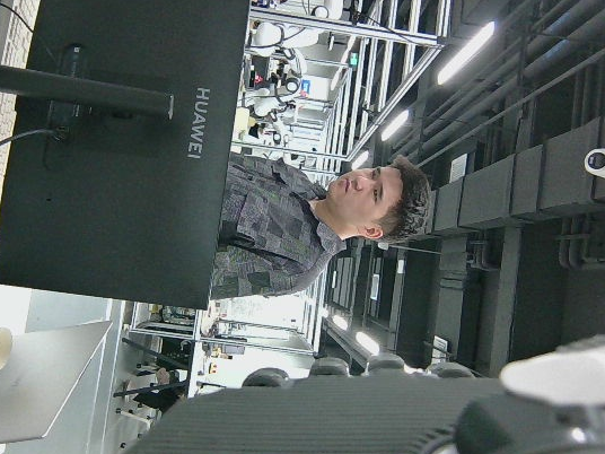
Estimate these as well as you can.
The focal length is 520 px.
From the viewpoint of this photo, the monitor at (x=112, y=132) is 772 mm away.
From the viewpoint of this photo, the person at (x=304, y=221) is 1295 mm away.
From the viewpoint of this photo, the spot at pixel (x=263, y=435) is 95 mm away.
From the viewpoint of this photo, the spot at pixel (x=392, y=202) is 1184 mm away.
